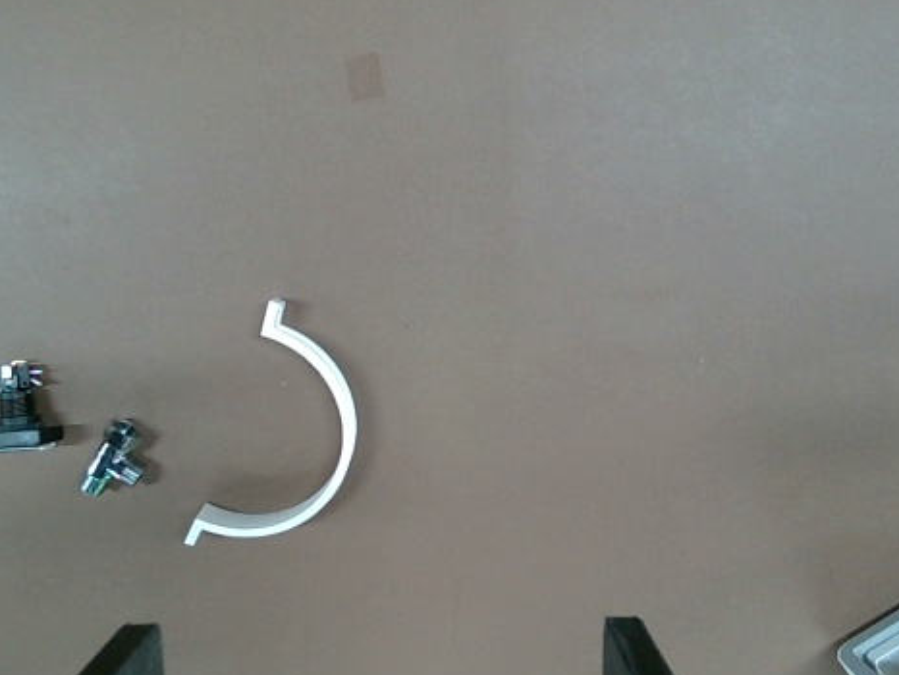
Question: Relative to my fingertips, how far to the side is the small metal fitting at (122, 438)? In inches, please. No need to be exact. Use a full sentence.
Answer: For the fingers to line up with the small metal fitting at (122, 438), the hand should shift 9 inches to the left.

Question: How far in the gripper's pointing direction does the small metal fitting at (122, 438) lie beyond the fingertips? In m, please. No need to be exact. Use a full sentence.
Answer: The axial distance from the jaws to the small metal fitting at (122, 438) is 0.39 metres.

